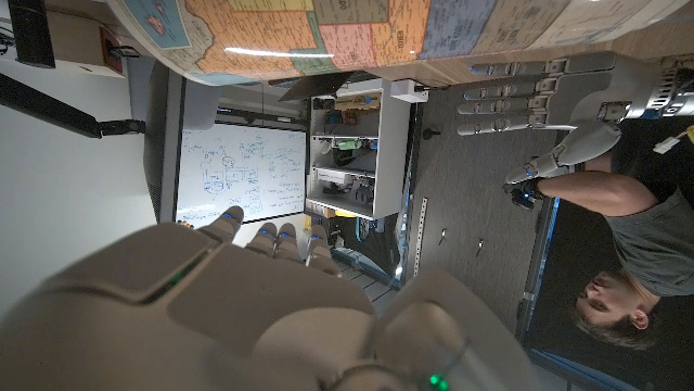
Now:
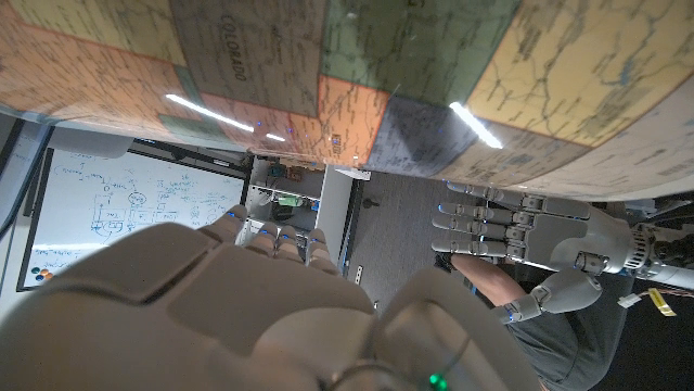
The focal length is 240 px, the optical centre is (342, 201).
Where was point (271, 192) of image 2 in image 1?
[331, 139]
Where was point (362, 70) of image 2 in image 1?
out of view
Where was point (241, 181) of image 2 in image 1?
[303, 134]
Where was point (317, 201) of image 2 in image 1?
[375, 140]
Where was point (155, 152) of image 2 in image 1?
[233, 119]
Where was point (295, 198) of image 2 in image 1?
[354, 140]
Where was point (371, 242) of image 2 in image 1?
[434, 173]
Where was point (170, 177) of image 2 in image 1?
[247, 139]
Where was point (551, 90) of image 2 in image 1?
out of view
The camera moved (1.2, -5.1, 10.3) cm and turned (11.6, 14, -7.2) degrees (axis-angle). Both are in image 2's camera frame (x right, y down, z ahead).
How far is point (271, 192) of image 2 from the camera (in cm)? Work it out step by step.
Same point in image 1: (331, 139)
Lens distortion: small
With the camera's turn undone = (331, 139) rotated by (-11.6, -14, 7.2) degrees = (277, 183)
Shift in y = 183 - 192 = -9 px, too small to triangulate
Depth: about 230.8 cm
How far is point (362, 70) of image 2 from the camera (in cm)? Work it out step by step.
Same point in image 1: out of view, so can't triangulate
Depth: about 9.5 cm
